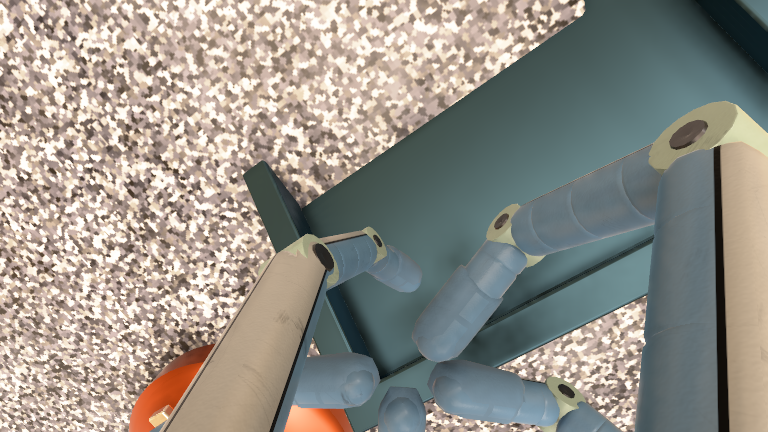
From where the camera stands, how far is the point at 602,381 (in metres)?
0.28

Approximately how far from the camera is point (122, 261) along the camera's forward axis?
0.28m

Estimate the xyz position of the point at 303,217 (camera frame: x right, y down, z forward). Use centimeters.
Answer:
(-5.3, 0.1, 25.5)

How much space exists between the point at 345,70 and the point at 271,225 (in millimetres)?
104

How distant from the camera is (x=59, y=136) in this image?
0.26 metres

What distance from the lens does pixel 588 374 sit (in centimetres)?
28.3

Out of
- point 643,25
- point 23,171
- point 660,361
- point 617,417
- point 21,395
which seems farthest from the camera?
point 21,395

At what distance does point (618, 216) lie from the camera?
0.244 ft

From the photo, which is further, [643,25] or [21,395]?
[21,395]

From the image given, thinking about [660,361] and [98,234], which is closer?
[660,361]

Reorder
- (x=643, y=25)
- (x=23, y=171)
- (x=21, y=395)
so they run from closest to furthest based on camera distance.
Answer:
(x=643, y=25) → (x=23, y=171) → (x=21, y=395)

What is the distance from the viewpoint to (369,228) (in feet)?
0.46

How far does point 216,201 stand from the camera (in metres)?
0.26

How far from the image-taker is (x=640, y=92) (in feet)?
0.65

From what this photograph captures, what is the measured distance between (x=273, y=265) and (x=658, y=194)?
0.07m

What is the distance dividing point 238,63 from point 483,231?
0.575 ft

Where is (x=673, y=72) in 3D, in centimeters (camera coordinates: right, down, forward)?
(14.4, -7.1, 19.4)

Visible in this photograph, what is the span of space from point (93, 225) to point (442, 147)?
0.819 ft

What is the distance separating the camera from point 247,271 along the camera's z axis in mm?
279

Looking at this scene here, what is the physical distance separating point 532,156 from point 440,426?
224mm

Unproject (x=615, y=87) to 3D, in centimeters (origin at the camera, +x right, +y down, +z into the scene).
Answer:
(12.0, -6.7, 20.3)

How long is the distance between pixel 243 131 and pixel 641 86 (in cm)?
22.6

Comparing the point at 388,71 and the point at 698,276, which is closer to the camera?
the point at 698,276
